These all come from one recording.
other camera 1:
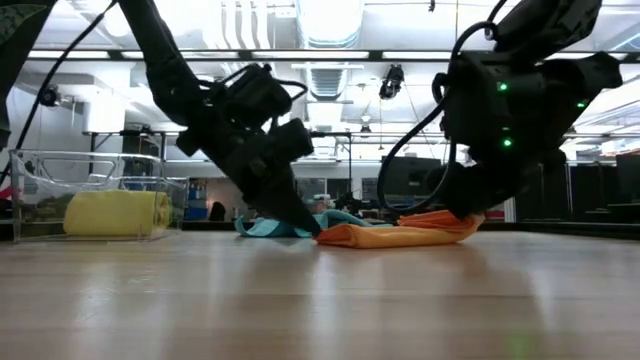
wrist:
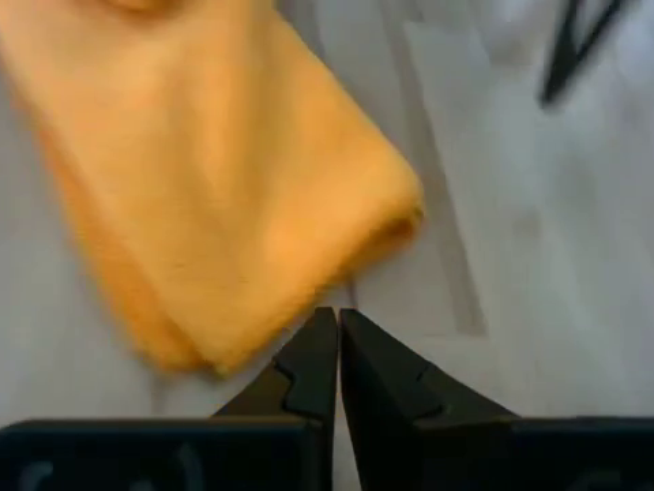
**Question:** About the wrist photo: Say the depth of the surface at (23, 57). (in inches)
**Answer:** 5.4

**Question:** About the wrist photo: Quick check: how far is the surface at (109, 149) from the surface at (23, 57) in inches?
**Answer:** 1.9

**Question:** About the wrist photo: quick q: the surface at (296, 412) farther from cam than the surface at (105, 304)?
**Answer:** Nope.

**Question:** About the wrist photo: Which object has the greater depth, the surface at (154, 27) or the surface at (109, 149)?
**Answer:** surface at (154, 27)

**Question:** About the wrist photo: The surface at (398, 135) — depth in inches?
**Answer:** 7.3

